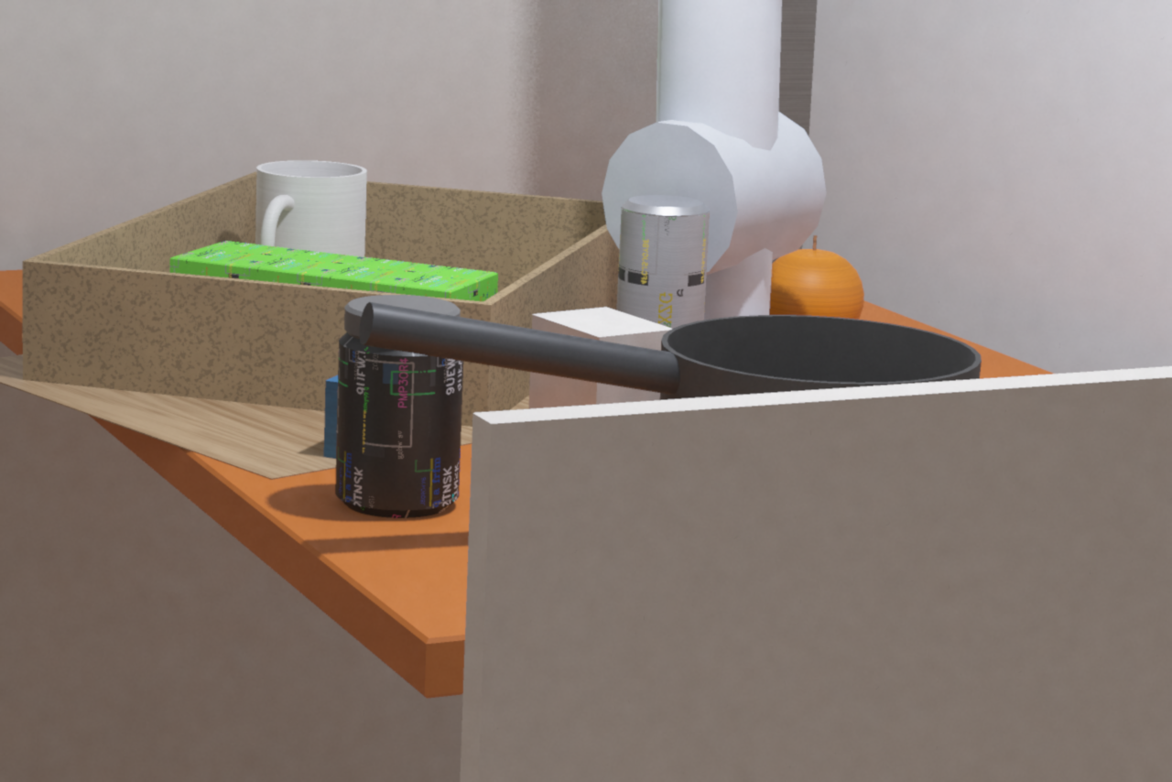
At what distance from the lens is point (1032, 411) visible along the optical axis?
1347 mm

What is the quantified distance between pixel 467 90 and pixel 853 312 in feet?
1.564

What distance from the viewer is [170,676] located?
7.635 ft

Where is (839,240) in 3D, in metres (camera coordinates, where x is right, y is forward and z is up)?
(0.208, 2.393, 0.124)

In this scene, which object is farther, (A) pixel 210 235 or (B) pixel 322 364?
(A) pixel 210 235

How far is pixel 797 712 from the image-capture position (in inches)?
52.32

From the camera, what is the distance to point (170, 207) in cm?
200.0

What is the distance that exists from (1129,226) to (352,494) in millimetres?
723

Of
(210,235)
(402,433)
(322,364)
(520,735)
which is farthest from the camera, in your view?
(210,235)

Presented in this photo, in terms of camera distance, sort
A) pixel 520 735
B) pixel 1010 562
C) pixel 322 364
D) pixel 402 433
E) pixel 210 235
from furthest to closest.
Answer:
pixel 210 235
pixel 322 364
pixel 402 433
pixel 1010 562
pixel 520 735

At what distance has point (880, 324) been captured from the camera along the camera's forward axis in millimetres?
1618

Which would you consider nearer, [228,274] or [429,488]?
[429,488]

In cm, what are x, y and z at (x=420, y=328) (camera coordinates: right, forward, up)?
(-8.3, 146.1, 3.1)

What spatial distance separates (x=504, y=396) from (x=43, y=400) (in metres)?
0.589

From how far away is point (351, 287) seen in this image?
180.9 centimetres

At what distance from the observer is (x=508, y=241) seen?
2.122m

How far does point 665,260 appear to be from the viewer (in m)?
1.731

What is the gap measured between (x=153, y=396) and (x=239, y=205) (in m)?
0.374

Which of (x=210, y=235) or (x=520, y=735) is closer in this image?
(x=520, y=735)

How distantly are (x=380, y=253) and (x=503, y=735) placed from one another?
92.5 centimetres

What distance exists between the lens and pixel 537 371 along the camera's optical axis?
1.492 m

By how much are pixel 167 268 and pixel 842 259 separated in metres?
0.464

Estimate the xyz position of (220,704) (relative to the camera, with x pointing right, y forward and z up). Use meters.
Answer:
(-0.295, 2.351, -0.253)
